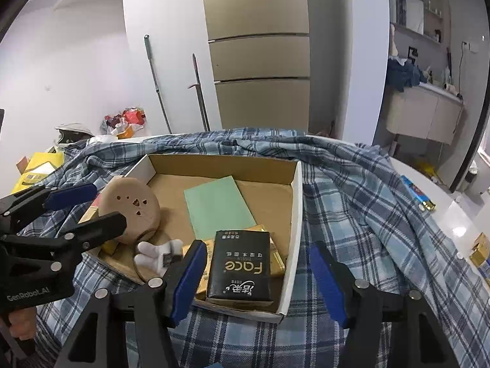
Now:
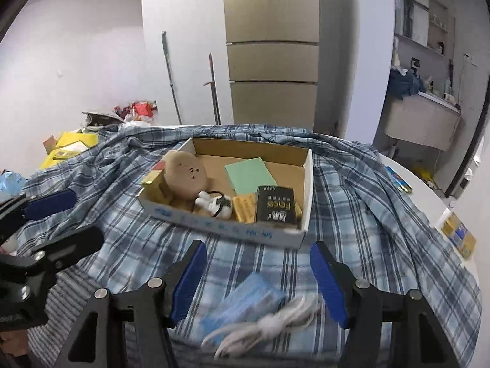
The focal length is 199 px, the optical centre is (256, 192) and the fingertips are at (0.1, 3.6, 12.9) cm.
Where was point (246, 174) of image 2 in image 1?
[211, 203]
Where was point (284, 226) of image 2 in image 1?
[250, 306]
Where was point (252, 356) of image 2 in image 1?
out of view
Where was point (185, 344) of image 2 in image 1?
out of view
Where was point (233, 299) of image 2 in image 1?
out of view
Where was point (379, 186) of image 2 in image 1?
[399, 212]
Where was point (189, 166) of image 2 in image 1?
[133, 198]
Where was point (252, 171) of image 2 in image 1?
[218, 197]
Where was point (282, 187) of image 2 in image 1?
[251, 231]
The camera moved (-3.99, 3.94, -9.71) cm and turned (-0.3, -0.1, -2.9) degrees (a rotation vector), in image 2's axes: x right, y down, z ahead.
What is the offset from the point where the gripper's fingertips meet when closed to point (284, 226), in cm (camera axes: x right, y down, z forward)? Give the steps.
In image 1: (250, 306)
Lens distortion: too large to triangulate
Depth ≈ 22.1 cm
Right of the camera = (x - centre x) · depth / focal length = (284 - 256) · 22.1 / 199 = 3.1 cm
Down from the camera = (y - centre y) · depth / focal length = (226 - 192) · 22.1 / 199 = 3.8 cm
From the fingertips = (right, down, depth) - fingertips = (3.1, 3.8, 22.1) - (0.1, 3.6, 12.9) = (3.0, 0.2, 9.2) cm
Is that point where the fingertips would close? no
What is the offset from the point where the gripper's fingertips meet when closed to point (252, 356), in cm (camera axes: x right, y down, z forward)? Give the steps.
In image 1: out of view, so can't triangulate
Depth ≈ 13.3 cm
Right of the camera ≈ -0.3 cm
Down from the camera ≈ 14.7 cm
From the fingertips = (right, down, depth) - fingertips = (-0.3, 14.7, 13.3) - (0.1, 3.6, 12.9) = (-0.4, 11.1, 0.4) cm
Is that point where the fingertips would close? no
